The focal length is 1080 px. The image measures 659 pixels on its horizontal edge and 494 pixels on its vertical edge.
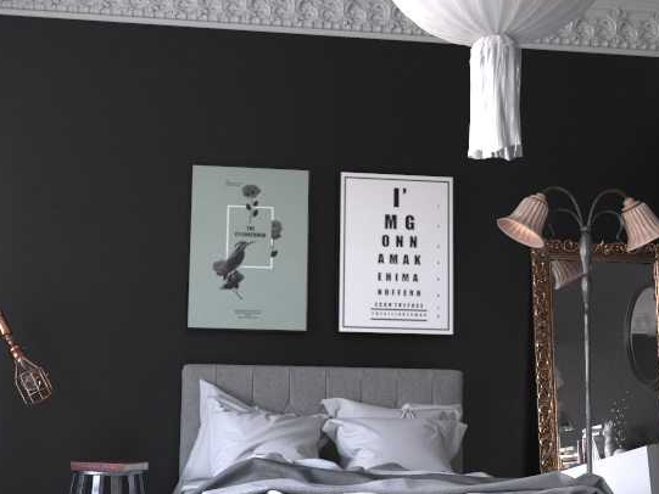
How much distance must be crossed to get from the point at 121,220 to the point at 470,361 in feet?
8.06

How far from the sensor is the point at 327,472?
4.74 metres

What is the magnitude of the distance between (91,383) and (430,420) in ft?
6.93

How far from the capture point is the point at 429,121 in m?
7.32

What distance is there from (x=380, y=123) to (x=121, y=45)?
1.78 m

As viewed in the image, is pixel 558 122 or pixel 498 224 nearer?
pixel 498 224

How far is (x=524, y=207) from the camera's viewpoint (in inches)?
258

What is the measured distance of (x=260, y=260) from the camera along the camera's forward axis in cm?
694

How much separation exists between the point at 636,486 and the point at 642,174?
2115 mm

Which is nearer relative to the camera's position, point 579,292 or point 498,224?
point 498,224

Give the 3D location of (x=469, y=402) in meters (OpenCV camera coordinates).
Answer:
(0.92, 1.02, 7.08)

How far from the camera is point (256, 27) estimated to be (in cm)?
718

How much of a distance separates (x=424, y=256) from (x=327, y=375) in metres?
1.04

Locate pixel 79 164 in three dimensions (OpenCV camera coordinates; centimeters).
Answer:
(-160, -53, 689)

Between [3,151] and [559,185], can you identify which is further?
[559,185]

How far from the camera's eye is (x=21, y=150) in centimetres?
684

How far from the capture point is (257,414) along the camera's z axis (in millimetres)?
6316

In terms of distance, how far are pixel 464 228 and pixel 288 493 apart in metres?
3.21

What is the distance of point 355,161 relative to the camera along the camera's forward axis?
7.19m

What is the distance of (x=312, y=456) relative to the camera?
20.4 feet

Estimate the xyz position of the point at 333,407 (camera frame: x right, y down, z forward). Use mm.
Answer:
(22, 995, 6688)
